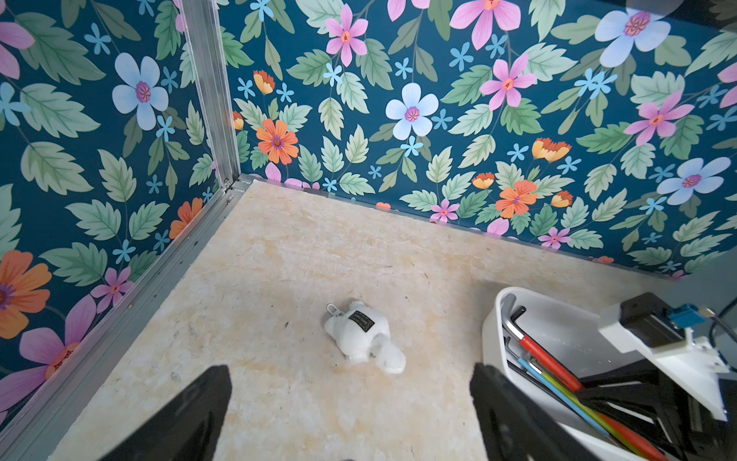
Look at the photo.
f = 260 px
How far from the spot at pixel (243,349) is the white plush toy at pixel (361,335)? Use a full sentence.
From the white plush toy at pixel (361,335) to the spot at pixel (243,349) it is 14.5 cm.
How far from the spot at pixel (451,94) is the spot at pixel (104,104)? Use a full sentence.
From the spot at pixel (104,104) to the spot at pixel (451,94) it is 47.5 cm.
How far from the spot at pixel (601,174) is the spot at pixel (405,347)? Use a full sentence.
From the spot at pixel (405,347) to the spot at pixel (601,174) it is 46.2 cm.
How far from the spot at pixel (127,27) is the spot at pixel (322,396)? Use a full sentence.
From the spot at pixel (322,396) to the spot at pixel (127,27) it is 47.2 cm.
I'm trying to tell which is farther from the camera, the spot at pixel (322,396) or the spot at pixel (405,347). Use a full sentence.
Between the spot at pixel (322,396) and the spot at pixel (405,347), the object deeper in the scene is the spot at pixel (405,347).
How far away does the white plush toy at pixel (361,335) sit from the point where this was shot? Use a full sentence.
Relative to the camera, the white plush toy at pixel (361,335) sits at a depth of 30.5 cm.
